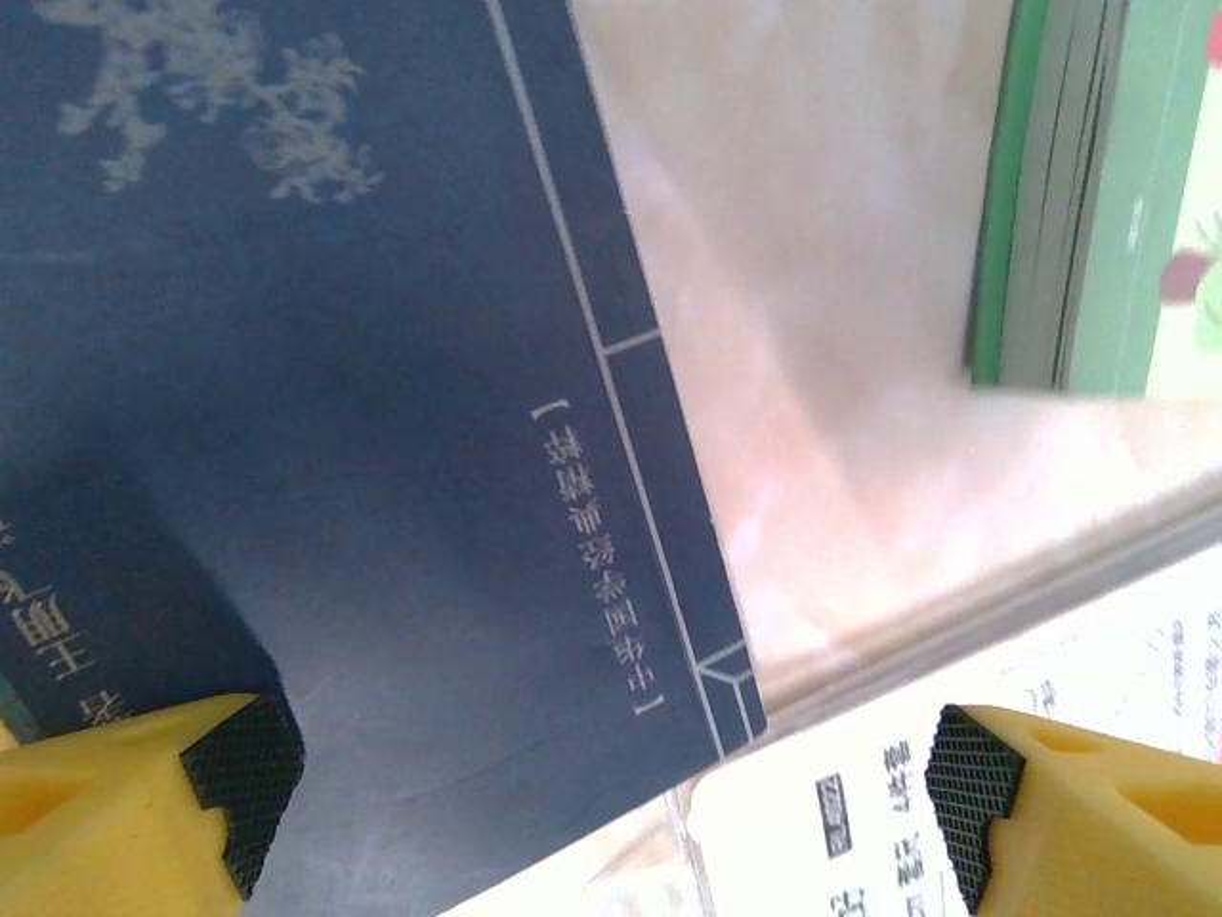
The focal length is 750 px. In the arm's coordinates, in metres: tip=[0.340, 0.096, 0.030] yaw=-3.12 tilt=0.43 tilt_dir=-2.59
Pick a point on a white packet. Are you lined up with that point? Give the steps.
White packet: pixel (802, 860)
Going straight down, the gripper lands at: (568, 684)
Gap right in the image ~ 0.047 m
Gap up in the image ~ -0.050 m
Image right, in the arm's axes = (cos(yaw), sin(yaw)) = (cos(-3.12), sin(-3.12)) = (-1.000, -0.022)
Image up, in the arm's axes = (-sin(yaw), cos(yaw)) = (0.022, -1.000)
Move = gap right * image right + gap up * image up = 0.047 * (-1.000, -0.022) + (-0.050) * (0.022, -1.000) = (-0.048, 0.049) m
New position = tip + move = (0.340, 0.096) + (-0.048, 0.049) = (0.292, 0.145) m
Length of the move = sqrt((-0.048)**2 + 0.049**2) = 0.069 m
Lined up (within 0.02 m)? 0.069 >= 0.02, so no
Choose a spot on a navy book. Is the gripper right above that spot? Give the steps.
Navy book: pixel (382, 478)
Going straight down, the gripper lands at: (568, 684)
Gap right in the image ~ -0.023 m
Gap up in the image ~ 0.033 m
Image right, in the arm's axes = (cos(yaw), sin(yaw)) = (cos(-3.12), sin(-3.12)) = (-1.000, -0.022)
Image up, in the arm's axes = (-sin(yaw), cos(yaw)) = (0.022, -1.000)
Move = gap right * image right + gap up * image up = -0.023 * (-1.000, -0.022) + 0.033 * (0.022, -1.000) = (0.024, -0.032) m
New position = tip + move = (0.340, 0.096) + (0.024, -0.032) = (0.364, 0.064) m
Length of the move = sqrt(0.024**2 + (-0.032)**2) = 0.040 m
Lined up (within 0.02 m)? 0.040 >= 0.02, so no
